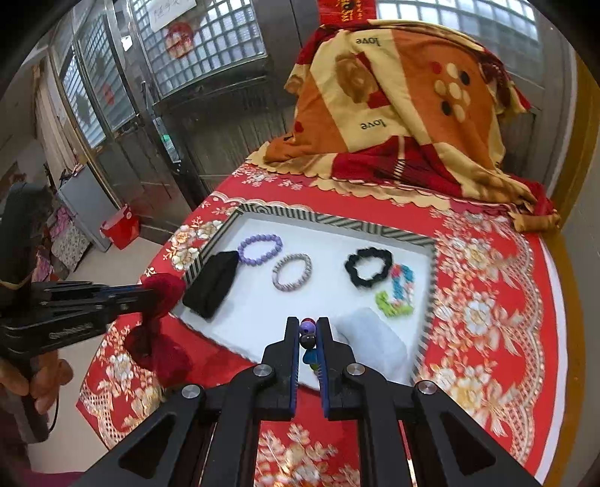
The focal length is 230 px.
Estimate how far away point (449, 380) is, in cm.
20.1
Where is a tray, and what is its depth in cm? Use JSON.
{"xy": [251, 318], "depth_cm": 29.6}
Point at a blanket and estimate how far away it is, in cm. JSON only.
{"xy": [405, 102], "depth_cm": 36.7}
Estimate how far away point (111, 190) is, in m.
1.824
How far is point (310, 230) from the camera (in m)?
0.373
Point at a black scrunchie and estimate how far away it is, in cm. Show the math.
Location: (382, 254)
Edge pixels: (349, 277), (391, 253)
Apparent size = sqrt((391 - 349)^2 + (277 - 253)^2) = 48 px
Physical size ≈ 6.6 cm
Depth = focal length * physical size / apparent size = 230 * 6.6 / 48 = 31.6 cm
